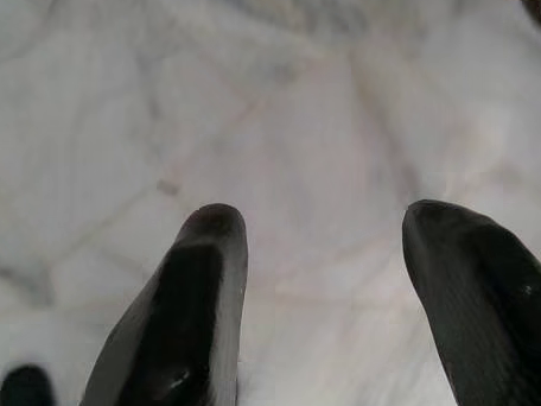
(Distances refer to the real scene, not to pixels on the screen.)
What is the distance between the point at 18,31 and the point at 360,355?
76.5 cm

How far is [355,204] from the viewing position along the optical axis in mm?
734

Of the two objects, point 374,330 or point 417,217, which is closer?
point 417,217

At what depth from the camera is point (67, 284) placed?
0.690 metres

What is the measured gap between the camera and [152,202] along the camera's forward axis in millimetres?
721

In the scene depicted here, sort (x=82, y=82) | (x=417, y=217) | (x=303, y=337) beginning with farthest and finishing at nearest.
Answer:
(x=82, y=82), (x=303, y=337), (x=417, y=217)

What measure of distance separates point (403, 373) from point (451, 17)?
593mm

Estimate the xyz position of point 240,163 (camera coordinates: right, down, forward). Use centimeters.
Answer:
(-4.7, -6.1, 74.1)

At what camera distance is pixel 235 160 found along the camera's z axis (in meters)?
0.742

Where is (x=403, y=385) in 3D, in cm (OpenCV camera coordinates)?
(18.7, 25.5, 67.6)

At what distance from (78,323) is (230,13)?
544mm

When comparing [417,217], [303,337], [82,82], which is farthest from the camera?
[82,82]

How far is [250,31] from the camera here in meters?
0.798

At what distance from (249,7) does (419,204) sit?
30.64 inches

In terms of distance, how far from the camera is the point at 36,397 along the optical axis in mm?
653

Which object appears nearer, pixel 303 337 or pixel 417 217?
pixel 417 217

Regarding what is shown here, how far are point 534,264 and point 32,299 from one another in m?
0.730

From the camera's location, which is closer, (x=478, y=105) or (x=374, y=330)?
(x=374, y=330)

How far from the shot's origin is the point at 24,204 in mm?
720

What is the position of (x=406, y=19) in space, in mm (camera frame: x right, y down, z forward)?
(234, -316, 814)

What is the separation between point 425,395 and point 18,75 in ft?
2.657

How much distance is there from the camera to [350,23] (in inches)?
31.82

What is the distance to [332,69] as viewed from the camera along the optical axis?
2.595 ft
